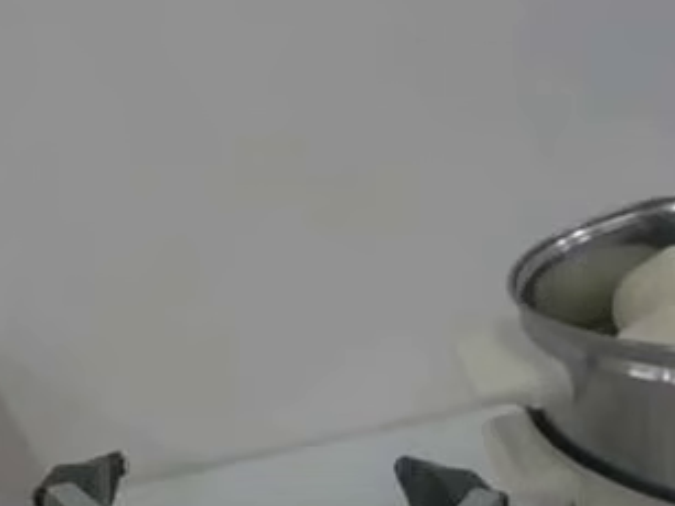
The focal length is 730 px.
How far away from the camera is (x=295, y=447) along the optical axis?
0.74 metres

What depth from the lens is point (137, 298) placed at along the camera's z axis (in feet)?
2.33

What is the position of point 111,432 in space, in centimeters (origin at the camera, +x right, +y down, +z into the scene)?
(-24.3, 19.1, 74.1)

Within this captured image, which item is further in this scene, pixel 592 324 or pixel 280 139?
pixel 280 139

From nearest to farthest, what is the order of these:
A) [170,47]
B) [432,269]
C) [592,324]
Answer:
[592,324] → [170,47] → [432,269]

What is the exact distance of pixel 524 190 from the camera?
2.314 ft

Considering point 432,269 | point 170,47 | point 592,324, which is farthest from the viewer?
point 432,269

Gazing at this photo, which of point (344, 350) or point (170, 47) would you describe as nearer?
point (170, 47)

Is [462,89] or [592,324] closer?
[592,324]

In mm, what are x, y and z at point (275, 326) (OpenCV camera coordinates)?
(-64, 74, 723)

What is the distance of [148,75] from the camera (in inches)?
26.35

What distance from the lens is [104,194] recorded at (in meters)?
0.69

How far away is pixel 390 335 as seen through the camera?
0.73 meters

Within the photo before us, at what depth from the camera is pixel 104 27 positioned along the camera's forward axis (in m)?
0.66

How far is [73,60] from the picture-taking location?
664 millimetres

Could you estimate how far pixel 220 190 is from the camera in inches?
27.30

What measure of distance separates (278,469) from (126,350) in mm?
196

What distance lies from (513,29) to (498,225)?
175 mm

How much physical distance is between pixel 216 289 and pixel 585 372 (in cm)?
42.9

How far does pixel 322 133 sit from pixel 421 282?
17.3cm

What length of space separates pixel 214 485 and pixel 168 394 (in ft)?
0.34

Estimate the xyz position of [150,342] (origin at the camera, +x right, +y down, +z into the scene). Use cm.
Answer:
(-19.2, 9.1, 72.1)

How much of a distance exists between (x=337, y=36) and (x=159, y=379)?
37.9cm
